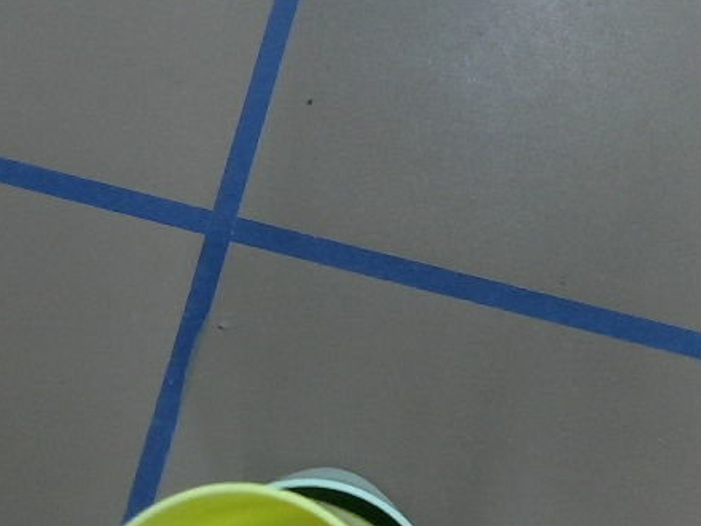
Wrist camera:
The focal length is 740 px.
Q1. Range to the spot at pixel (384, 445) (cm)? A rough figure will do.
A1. 28 cm.

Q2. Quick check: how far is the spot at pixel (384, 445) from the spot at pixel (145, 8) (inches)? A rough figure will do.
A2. 8 in.

